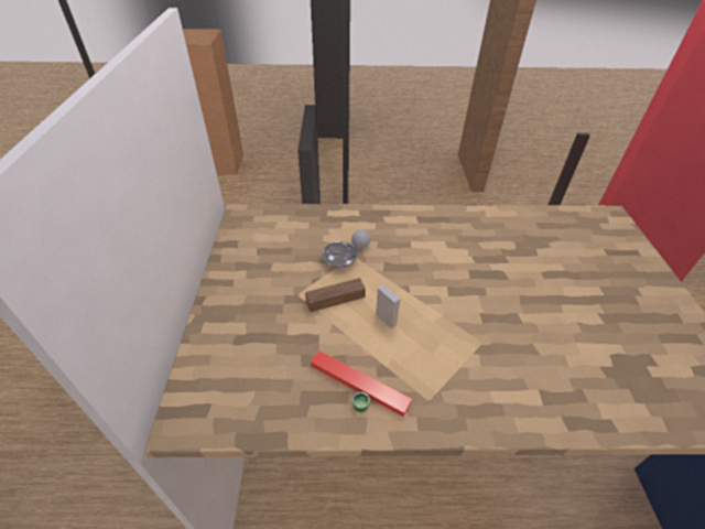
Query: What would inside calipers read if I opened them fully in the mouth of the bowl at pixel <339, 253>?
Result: Approx. 9.8 cm
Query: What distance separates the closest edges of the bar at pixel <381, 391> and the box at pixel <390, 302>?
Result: Approx. 15.6 cm
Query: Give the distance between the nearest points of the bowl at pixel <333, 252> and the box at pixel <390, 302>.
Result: Approx. 16.4 cm
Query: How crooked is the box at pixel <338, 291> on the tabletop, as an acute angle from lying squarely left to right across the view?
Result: Approx. 21 deg
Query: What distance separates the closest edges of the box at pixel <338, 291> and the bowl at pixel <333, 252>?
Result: Approx. 6.4 cm
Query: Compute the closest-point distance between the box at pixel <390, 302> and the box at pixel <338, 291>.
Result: Approx. 5.9 cm
